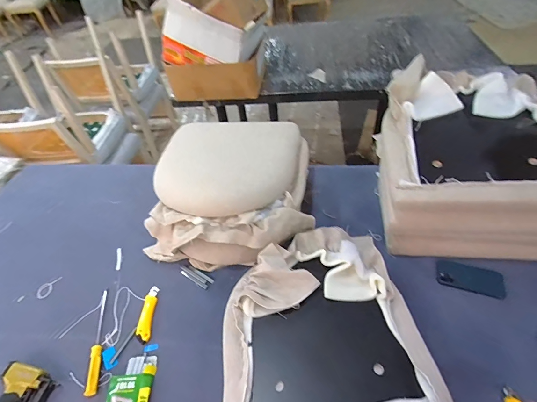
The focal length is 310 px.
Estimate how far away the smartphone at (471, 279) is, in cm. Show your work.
Opposite edges: (435, 269), (505, 287)
True size across the line of sight ≈ 19.3 cm
Size in pixels = √((505 − 435)² + (287 − 269)²) = 72 px
Depth = focal length × true size / size in pixels = 310 × 19.3 / 72 = 83.1 cm
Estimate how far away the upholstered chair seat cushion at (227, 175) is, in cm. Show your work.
Opposite edges: (154, 170), (297, 170)
True size across the line of sight ≈ 45.3 cm
Size in pixels = 297 − 154 = 143 px
Depth = focal length × true size / size in pixels = 310 × 45.3 / 143 = 98.2 cm
